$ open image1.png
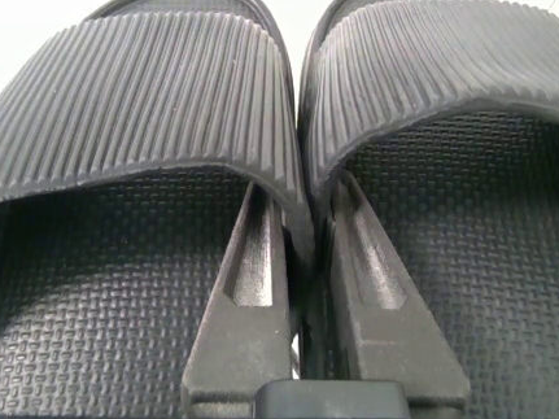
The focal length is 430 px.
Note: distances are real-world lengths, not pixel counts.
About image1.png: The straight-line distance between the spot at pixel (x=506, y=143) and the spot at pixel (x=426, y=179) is twenty-seven millimetres.
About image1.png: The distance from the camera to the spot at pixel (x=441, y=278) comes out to one hundred five millimetres.
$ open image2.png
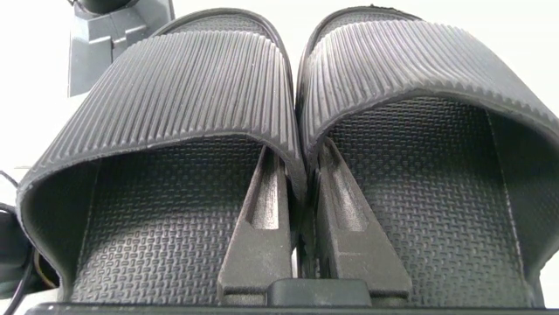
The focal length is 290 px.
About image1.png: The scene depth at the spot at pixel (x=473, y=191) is one hundred twenty-one millimetres.
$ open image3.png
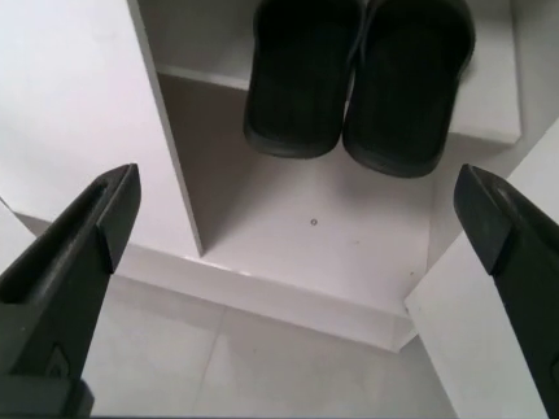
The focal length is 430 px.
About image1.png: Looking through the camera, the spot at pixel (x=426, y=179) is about one hundred twenty-one millimetres away.
